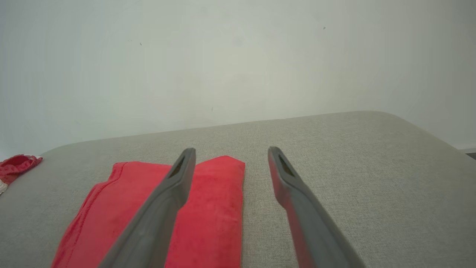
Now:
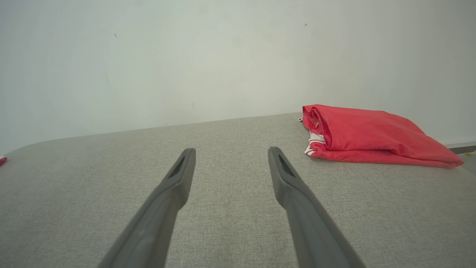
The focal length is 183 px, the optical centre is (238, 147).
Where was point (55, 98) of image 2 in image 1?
[84, 103]
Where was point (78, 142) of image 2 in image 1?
[107, 144]
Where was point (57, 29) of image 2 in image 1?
[87, 39]
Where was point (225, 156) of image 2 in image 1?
[247, 157]
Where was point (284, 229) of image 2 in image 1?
hidden
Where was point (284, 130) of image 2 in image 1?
[304, 132]
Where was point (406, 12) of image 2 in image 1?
[427, 12]
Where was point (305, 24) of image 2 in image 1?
[324, 28]
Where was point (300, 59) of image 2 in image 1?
[318, 62]
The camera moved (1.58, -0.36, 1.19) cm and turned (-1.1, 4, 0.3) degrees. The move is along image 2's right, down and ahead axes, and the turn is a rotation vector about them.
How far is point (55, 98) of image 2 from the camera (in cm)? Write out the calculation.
In image 1: (84, 103)
Lens distortion: too large to triangulate
Estimated depth ≈ 62.9 cm
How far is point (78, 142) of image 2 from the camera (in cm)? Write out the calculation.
In image 1: (107, 144)
Lens distortion: small
With the camera's turn undone = (107, 144) rotated by (1.1, -4, -0.3) degrees = (87, 141)
Disparity in x = 87 - 78 = 9 px, too small to triangulate
Estimated depth ≈ 43.5 cm
